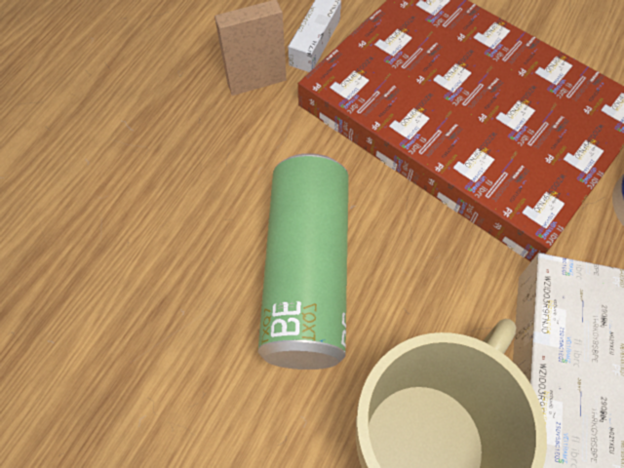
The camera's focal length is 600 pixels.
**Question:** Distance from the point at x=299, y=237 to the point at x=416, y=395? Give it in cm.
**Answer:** About 12.3 cm

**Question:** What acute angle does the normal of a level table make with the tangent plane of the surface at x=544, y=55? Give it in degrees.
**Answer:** About 90 deg

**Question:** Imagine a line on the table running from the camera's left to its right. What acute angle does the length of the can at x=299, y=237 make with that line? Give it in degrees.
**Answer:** About 88 deg

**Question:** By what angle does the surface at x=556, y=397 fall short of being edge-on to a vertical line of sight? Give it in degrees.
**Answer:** About 90 deg

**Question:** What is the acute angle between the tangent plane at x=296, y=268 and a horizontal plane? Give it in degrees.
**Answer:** About 10 deg

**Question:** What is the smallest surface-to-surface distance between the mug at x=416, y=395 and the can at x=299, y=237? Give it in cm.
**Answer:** About 2.5 cm

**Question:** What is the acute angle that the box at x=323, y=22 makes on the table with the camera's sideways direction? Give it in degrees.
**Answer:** About 67 deg

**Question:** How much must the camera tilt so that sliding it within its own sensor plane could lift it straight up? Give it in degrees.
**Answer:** About 64 deg

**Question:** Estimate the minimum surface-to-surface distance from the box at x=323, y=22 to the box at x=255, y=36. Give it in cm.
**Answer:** About 0.7 cm

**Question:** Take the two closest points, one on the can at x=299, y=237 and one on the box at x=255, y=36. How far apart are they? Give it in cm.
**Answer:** About 9.5 cm

